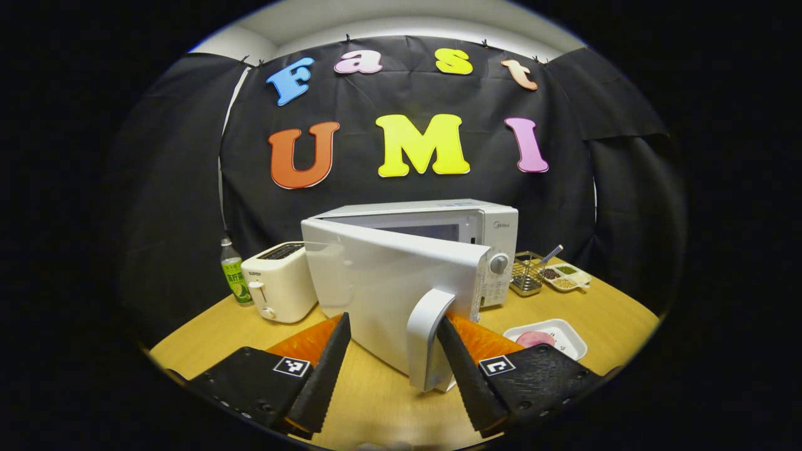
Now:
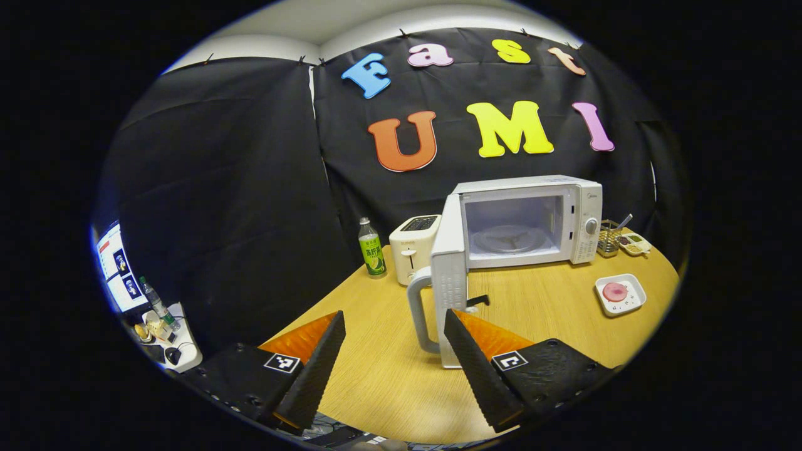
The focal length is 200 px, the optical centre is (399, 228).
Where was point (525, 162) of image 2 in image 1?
[433, 183]
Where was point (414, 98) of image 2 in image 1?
[324, 107]
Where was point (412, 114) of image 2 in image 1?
[315, 125]
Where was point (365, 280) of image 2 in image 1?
[232, 308]
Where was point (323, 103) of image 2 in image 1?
[239, 108]
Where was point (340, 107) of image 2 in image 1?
[252, 113]
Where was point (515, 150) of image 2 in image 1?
[422, 170]
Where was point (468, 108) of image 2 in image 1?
[378, 120]
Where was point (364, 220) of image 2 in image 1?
[226, 242]
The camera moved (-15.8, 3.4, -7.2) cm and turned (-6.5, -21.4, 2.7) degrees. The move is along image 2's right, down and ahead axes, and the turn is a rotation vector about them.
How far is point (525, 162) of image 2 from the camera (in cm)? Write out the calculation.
In image 1: (433, 183)
Lens distortion: too large to triangulate
Estimated depth: about 64.3 cm
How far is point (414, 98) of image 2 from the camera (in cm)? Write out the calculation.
In image 1: (324, 107)
Lens distortion: too large to triangulate
Estimated depth: about 69.3 cm
